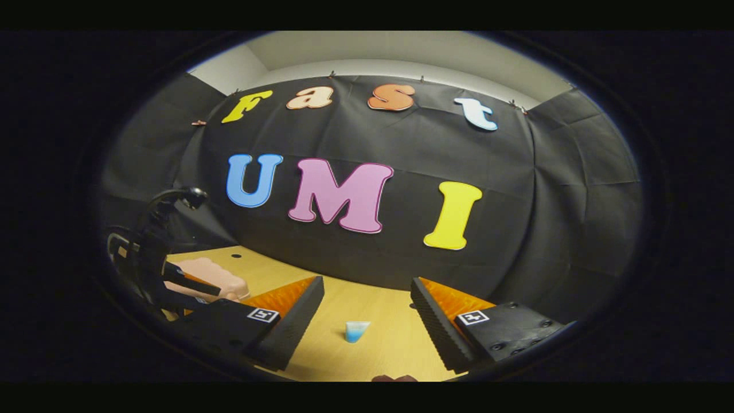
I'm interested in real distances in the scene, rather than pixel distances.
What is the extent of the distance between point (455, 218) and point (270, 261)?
0.905 meters

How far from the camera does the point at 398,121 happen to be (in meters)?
0.561

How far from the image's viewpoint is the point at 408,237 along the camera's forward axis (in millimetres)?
624

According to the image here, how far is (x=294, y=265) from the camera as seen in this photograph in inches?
29.58

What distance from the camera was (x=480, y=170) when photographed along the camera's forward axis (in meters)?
0.540

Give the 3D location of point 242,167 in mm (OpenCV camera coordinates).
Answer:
(-631, -301, 655)

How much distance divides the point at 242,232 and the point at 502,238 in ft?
4.132

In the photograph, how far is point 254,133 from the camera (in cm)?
64.1

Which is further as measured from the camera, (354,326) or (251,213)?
(251,213)

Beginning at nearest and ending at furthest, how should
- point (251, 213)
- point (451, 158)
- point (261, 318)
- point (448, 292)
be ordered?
point (261, 318) < point (448, 292) < point (451, 158) < point (251, 213)

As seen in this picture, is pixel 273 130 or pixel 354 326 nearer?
pixel 354 326

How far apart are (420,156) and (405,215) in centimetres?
25.6

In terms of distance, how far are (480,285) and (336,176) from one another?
83.0 cm

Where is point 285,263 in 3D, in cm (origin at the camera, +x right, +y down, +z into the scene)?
(-42.3, 25.4, 80.1)

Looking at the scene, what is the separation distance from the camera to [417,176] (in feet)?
1.914

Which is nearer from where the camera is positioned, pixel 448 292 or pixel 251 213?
pixel 448 292

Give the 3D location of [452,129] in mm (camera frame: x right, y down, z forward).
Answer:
(342, -411, 533)

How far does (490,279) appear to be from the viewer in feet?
1.960

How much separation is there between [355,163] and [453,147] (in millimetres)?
387

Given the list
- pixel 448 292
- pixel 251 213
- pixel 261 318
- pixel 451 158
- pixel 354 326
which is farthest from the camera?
pixel 251 213

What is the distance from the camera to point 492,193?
1.786 feet

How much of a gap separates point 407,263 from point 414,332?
0.313 m

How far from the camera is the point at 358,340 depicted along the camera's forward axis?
0.348 meters
